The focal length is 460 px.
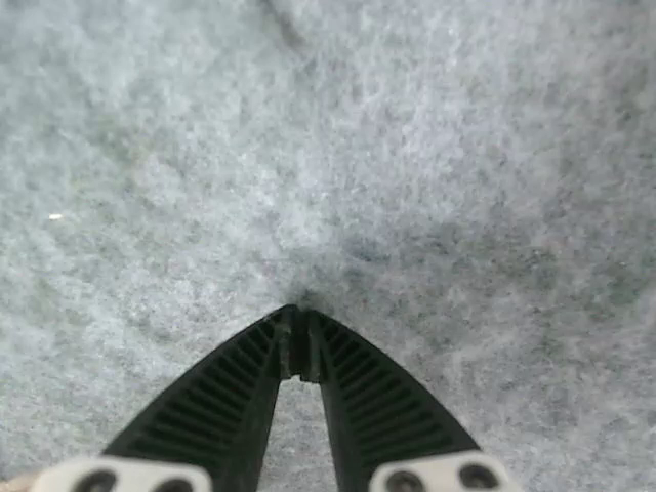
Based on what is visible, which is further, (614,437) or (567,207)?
(614,437)

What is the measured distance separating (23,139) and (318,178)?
0.068m

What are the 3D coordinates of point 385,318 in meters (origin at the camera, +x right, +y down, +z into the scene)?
(0.016, 0.020, 0.122)

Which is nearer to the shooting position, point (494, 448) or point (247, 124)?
point (247, 124)

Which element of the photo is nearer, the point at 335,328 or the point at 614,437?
the point at 335,328

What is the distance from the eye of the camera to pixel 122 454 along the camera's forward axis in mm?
75

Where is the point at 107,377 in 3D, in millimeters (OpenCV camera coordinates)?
(-62, 39, 134)

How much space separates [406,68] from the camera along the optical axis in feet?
0.325

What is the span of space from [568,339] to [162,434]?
0.336 feet

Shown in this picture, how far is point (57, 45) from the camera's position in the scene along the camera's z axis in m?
0.099

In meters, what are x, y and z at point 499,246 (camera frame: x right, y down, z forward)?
(0.043, 0.001, 0.114)

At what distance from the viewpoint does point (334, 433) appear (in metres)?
0.093

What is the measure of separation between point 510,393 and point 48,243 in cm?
12.9

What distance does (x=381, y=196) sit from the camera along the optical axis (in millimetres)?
110

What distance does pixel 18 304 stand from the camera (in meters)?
0.125

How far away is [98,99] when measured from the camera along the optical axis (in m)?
0.103

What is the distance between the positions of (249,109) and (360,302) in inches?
2.17

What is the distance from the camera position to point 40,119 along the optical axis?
10.5 centimetres

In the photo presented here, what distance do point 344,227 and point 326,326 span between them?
0.025 m

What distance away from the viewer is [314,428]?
0.139 m

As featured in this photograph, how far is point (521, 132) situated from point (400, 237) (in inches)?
1.40
